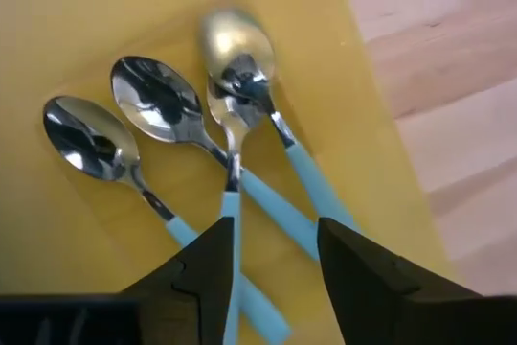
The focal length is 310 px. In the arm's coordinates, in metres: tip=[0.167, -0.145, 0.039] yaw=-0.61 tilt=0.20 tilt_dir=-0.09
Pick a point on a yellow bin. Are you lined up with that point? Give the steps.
Yellow bin: at (26, 250)
Where the gripper would land: (255, 193)
Offset right in the picture ≈ -0.108 m
Offset up in the picture ≈ -0.025 m
Picture right, in the arm's axes = (cos(yaw), sin(yaw)) = (cos(-0.61), sin(-0.61)) = (0.820, -0.573)
Picture up, in the arm's axes = (-sin(yaw), cos(yaw)) = (0.573, 0.820)
Move = offset right · picture right + offset up · picture up = -0.108 · (0.820, -0.573) + (-0.025) · (0.573, 0.820) = (-0.103, 0.041) m
Goal = tip + move = (0.167, -0.145) + (-0.103, 0.041) = (0.064, -0.104) m
Distance to move = √((-0.103)² + 0.041²) = 0.111 m
Lined up (within 0.02 m)? 0.111 ≥ 0.02, so no
